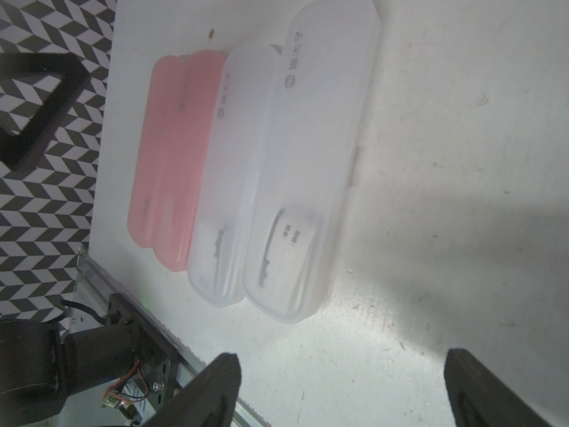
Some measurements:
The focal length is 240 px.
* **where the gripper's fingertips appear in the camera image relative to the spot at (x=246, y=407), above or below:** above
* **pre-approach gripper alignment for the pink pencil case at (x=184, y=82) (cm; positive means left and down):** [+15.4, -9.6]
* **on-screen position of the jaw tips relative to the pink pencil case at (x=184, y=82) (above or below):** below
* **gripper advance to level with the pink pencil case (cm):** 23.5
